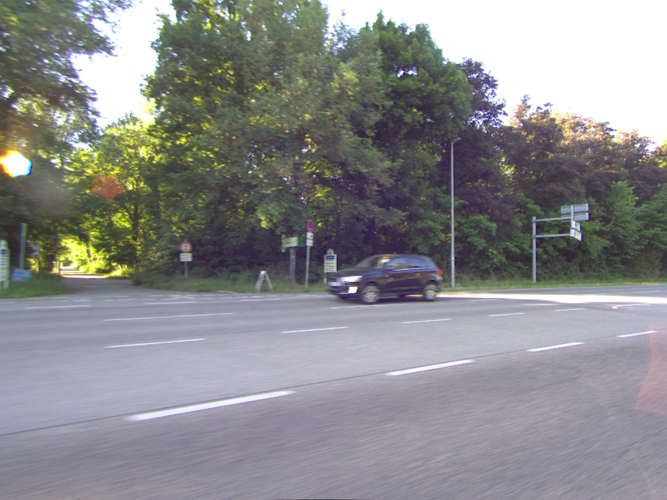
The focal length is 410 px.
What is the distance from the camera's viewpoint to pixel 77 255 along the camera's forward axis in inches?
3052

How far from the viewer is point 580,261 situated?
113 feet

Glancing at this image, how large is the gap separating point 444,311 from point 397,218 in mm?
10931

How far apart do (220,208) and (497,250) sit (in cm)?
1972

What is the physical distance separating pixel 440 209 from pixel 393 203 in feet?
15.3

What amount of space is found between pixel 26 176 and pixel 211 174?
36.4 ft

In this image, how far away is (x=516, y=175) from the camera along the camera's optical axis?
32.8m

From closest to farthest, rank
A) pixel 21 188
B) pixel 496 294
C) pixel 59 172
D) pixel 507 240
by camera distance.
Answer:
1. pixel 496 294
2. pixel 21 188
3. pixel 59 172
4. pixel 507 240

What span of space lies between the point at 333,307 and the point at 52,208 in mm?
16597

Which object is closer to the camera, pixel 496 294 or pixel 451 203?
pixel 496 294

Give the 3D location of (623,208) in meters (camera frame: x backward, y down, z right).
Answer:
(-34.45, -3.26, 23.86)

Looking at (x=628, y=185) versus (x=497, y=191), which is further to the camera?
(x=628, y=185)

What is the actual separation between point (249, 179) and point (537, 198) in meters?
23.4

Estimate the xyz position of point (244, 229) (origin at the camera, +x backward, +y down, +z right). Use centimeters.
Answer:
(-2162, -105, -474)

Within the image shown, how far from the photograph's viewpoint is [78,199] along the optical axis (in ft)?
68.0

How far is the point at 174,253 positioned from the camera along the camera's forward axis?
85.1 feet

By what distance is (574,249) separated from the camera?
3322 centimetres

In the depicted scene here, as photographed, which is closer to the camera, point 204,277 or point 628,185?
point 204,277

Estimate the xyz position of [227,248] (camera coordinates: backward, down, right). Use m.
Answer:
(-25.88, -0.09, -6.75)

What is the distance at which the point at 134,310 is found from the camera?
10303mm

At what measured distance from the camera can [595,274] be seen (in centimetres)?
3514

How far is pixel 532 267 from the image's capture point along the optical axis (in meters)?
31.3

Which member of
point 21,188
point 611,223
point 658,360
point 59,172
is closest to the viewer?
point 658,360
